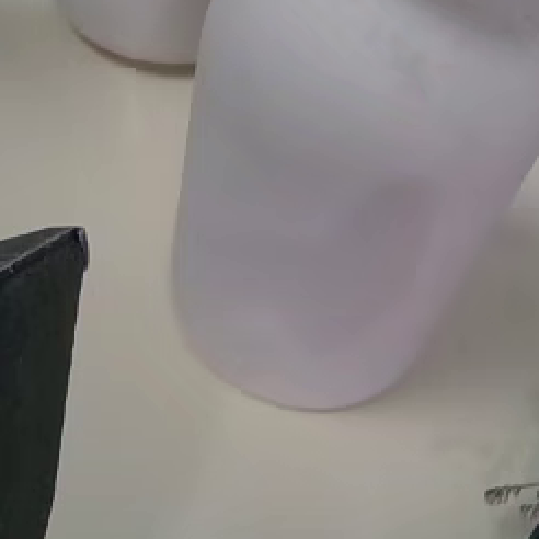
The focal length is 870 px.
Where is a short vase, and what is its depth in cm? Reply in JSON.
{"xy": [364, 110], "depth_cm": 17.2}
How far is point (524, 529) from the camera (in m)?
0.23
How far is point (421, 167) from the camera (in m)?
0.18
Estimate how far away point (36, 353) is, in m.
0.08
